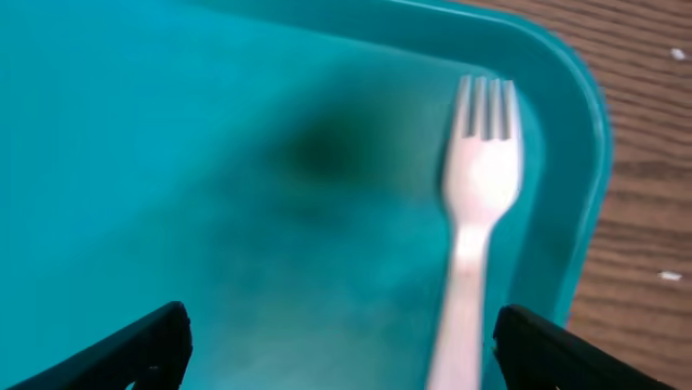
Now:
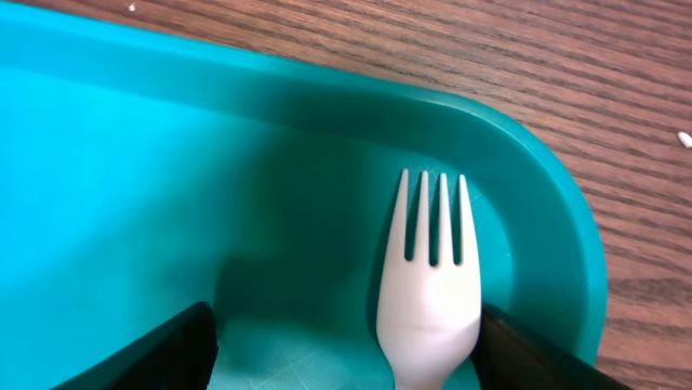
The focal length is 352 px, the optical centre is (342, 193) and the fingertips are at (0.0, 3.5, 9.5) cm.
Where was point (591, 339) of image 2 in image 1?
[596, 200]
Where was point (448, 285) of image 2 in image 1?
[496, 153]
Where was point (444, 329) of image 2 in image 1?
[496, 182]
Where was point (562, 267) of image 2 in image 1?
[581, 148]
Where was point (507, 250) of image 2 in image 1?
[539, 137]
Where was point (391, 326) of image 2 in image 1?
[455, 182]
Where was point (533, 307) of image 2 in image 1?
[557, 174]
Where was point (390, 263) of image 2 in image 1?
[453, 139]
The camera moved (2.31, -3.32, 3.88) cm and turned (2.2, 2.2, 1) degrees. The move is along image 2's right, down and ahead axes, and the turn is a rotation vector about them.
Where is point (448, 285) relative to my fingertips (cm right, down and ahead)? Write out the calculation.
In image 1: (496, 153)
Lens distortion: small
With the camera's turn undone = (496, 153) rotated by (-2.2, -2.2, -1) degrees = (479, 165)
Shift in y = 165 - 285 = -120 px
Pixels from centre = 165 - 193 = -28 px
Depth = (focal length · move down - pixels from centre · move ahead) / shift = (352 · (-3.32) - (-28) · 3.88) / (-120) = (-1168.64 - (-108.64)) / (-120) = -1060 / (-120) = 8.8 cm
Right of the camera = (x - centre x) · depth / focal length = (448 - 342) · 8.8 / 352 = 2.7 cm
Down from the camera = (y - centre y) · depth / focal length = (285 - 193) · 8.8 / 352 = 2.3 cm
Offset = (right, down, depth) - fingertips = (2.7, 2.3, 8.8) - (0.0, 3.5, 9.5) = (2.7, -1.2, -0.7) cm
Is that point where the fingertips would close? maybe
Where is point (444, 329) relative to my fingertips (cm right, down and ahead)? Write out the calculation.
In image 1: (496, 182)
Lens distortion: small
With the camera's turn undone = (496, 182) rotated by (-2.2, -2.2, -1) degrees = (480, 193)
Shift in y = 193 - 329 = -136 px
Pixels from centre = 193 - 193 = 0 px
Depth = (focal length · move down - pixels from centre · move ahead) / shift = (352 · (-3.32) - 0 · 3.88) / (-136) = (-1168.64 - 0) / (-136) = -1168.64 / (-136) = 8.6 cm
Right of the camera = (x - centre x) · depth / focal length = (444 - 342) · 8.6 / 352 = 2.5 cm
Down from the camera = (y - centre y) · depth / focal length = (329 - 193) · 8.6 / 352 = 3.3 cm
Offset = (right, down, depth) - fingertips = (2.5, 3.3, 8.6) - (0.0, 3.5, 9.5) = (2.5, -0.2, -0.9) cm
Is that point where the fingertips would close? maybe
